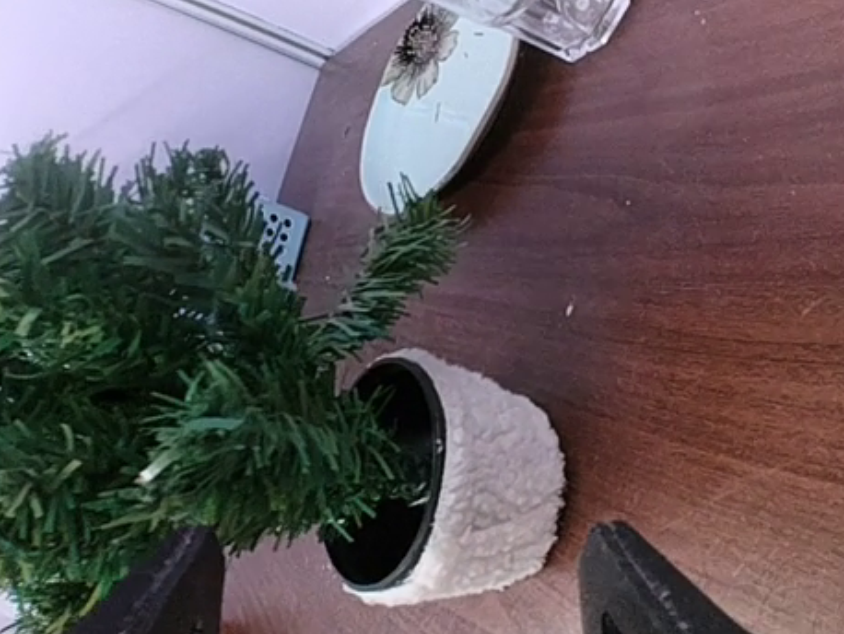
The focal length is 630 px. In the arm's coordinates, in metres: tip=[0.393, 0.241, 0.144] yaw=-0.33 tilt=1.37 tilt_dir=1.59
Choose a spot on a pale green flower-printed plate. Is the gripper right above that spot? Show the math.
Pale green flower-printed plate: pixel (445, 80)
Going straight down, the gripper lands at: (779, 567)
Gap right in the image: about -0.103 m
Gap up in the image: about 0.356 m
Image right, in the arm's axes = (cos(yaw), sin(yaw)) = (cos(-0.33), sin(-0.33)) = (0.946, -0.324)
Image up, in the arm's axes = (-sin(yaw), cos(yaw)) = (0.324, 0.946)
Move = gap right * image right + gap up * image up = -0.103 * (0.946, -0.324) + 0.356 * (0.324, 0.946) = (0.018, 0.370) m
New position = tip + move = (0.393, 0.241) + (0.018, 0.370) = (0.411, 0.611) m
Distance to move = sqrt(0.018^2 + 0.370^2) = 0.370 m
Lined up (within 0.02 m)? 0.370 >= 0.02, so no
